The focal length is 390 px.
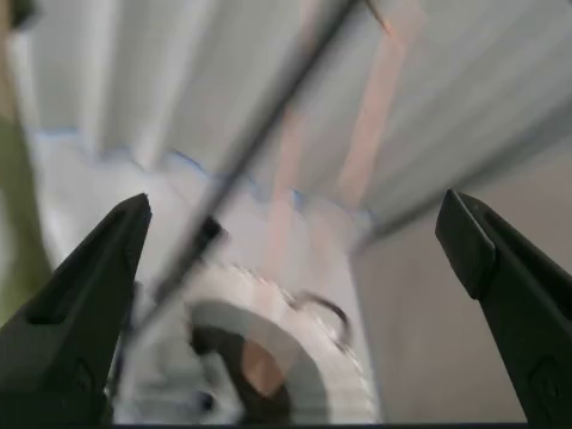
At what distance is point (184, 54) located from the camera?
2.930ft

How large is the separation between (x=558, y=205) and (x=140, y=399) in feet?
3.390

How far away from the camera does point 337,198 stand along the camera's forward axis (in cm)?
155.9

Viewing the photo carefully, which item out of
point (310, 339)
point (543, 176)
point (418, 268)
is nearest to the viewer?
point (310, 339)

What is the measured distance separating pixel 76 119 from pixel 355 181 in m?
0.954

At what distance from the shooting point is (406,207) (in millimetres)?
1513

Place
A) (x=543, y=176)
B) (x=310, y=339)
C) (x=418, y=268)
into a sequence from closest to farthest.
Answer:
1. (x=310, y=339)
2. (x=543, y=176)
3. (x=418, y=268)

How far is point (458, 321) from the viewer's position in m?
1.142

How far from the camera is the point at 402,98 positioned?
107.6cm

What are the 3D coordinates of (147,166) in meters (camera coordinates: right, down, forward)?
(-0.446, -0.155, 1.213)

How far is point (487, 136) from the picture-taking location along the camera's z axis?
3.973ft

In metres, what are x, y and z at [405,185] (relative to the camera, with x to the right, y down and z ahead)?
(0.447, -0.109, 1.472)

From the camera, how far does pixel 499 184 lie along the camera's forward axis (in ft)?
3.671

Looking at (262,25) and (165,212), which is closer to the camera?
(262,25)

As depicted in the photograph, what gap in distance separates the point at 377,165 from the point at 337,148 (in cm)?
19.8

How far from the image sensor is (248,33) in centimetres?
90.3

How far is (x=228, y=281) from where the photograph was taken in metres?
0.795

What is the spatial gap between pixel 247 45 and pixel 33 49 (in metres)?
0.513

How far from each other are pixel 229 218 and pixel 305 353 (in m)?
0.593

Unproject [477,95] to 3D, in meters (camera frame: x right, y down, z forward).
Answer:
(0.528, -0.329, 1.089)

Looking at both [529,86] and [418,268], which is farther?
[418,268]

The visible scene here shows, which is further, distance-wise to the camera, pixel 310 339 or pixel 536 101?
pixel 536 101

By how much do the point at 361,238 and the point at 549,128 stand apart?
2.421 feet
